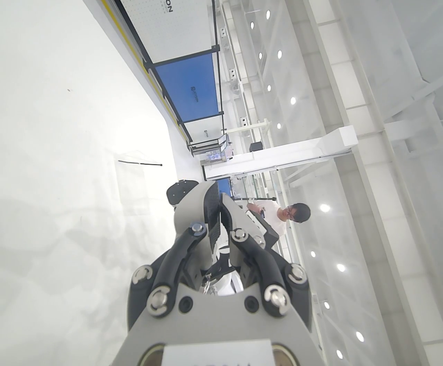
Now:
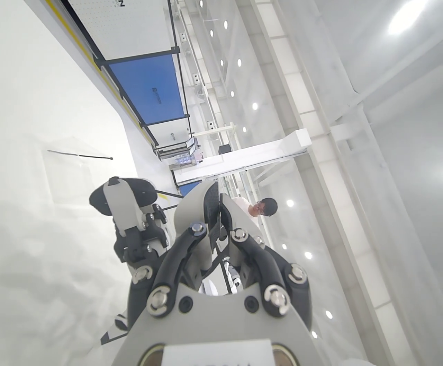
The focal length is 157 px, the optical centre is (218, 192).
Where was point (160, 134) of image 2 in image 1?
[194, 131]
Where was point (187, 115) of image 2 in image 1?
[221, 113]
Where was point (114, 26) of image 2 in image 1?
[159, 29]
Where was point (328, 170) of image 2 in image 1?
[376, 175]
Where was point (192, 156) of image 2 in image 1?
[223, 153]
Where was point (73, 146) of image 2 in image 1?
[135, 156]
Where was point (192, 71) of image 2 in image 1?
[229, 66]
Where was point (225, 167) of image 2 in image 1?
[254, 165]
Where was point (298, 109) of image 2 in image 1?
[345, 103]
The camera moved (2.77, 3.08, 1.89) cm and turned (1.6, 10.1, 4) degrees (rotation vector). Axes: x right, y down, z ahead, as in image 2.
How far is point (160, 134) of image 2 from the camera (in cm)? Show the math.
Same point in image 1: (194, 131)
Lens distortion: small
Without the rotation = (194, 131) rotated by (-1.6, -10.1, -4) degrees = (161, 136)
Shift in y = 136 - 134 = 2 px, too small to triangulate
Depth: about 345.6 cm
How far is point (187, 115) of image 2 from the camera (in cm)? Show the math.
Same point in image 1: (221, 113)
Lens distortion: small
Without the rotation = (221, 113) rotated by (-1.6, -10.1, -4) degrees = (188, 118)
Shift in y = 118 - 115 = 3 px, too small to triangulate
Depth: about 314.0 cm
